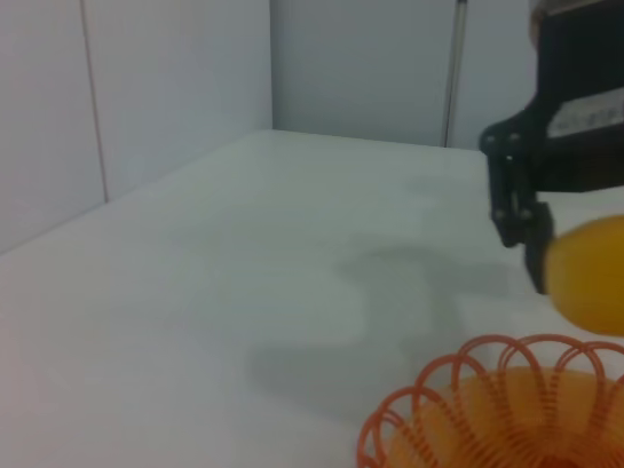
The wall at (x=100, y=66) lies at roughly 641 millimeters from the camera.
Point (x=153, y=332) appears at a camera distance of 454 millimeters.
The scene depth at point (x=368, y=173) is 780 millimeters.
The range from the camera to point (x=608, y=365) is 420 millimeters.
The image puts point (x=15, y=152) at a depth of 565 millimeters.
In the real scene, point (x=608, y=365) and the wall at (x=100, y=66) are separated by 489 millimeters, point to point.
The distance between the lens and point (x=321, y=386) is 398 millimeters.
The distance from the camera to point (x=120, y=434) is 359 millimeters.
